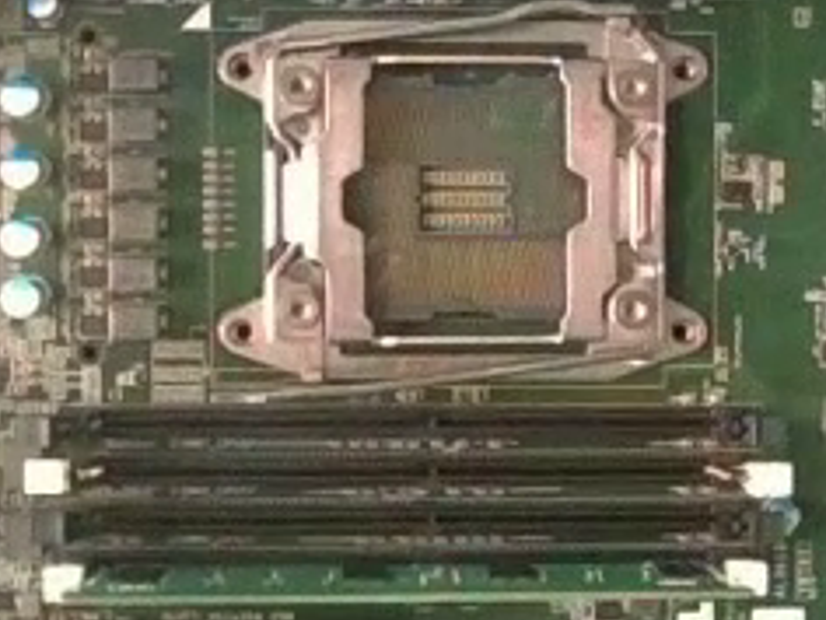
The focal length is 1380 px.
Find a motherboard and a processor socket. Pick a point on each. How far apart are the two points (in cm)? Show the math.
Motherboard: at (330, 260), depth ≈ 28.9 cm
Processor socket: at (460, 166), depth ≈ 29.5 cm
Offset across the image ≈ 3.4 cm
Depth offset = 29.5 - 28.9 = 0.6 cm
Straight-line distance = √(offset across the image² + depth offset²) = √(3.4² + 0.6²) = 3.5 cm
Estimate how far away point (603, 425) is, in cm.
29.6
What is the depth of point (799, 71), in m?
0.299
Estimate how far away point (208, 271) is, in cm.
29.6
